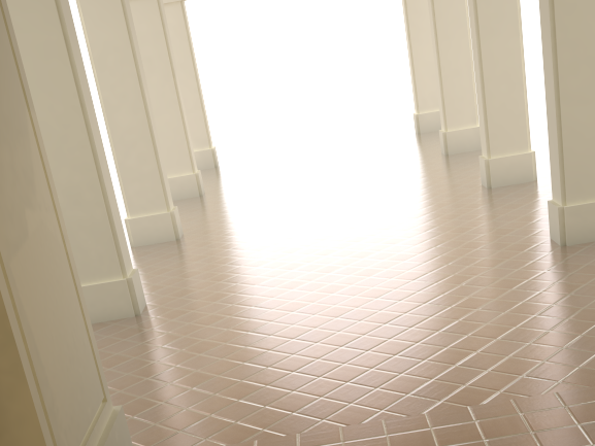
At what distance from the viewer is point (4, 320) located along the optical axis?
4.44 metres

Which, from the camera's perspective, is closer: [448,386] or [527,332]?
[448,386]

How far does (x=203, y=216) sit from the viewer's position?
15125 millimetres

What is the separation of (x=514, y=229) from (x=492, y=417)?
207 inches

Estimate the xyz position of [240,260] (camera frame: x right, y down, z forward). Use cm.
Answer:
(-72, 48, 1162)

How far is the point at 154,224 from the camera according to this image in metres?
13.5

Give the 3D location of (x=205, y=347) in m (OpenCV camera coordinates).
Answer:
(-0.85, 1.15, 8.35)

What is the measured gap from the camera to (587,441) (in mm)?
5312

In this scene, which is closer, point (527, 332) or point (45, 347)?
point (45, 347)

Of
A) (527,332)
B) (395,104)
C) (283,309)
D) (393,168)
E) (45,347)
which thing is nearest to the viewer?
(45,347)

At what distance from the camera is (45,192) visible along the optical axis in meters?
5.51

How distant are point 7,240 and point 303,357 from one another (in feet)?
11.4

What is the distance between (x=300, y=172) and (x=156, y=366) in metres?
10.4

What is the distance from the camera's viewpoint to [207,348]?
27.3 feet

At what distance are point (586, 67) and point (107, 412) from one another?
6.12 metres

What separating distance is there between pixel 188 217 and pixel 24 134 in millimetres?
9964

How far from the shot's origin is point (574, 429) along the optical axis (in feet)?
18.0

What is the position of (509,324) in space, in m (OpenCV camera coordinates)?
(1.80, 0.86, 7.57)

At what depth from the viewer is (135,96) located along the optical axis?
1320 cm

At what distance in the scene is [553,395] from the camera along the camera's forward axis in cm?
605

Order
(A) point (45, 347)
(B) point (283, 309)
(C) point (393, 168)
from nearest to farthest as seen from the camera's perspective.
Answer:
(A) point (45, 347) < (B) point (283, 309) < (C) point (393, 168)

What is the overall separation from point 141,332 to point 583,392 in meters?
4.76

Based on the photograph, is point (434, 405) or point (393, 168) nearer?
point (434, 405)
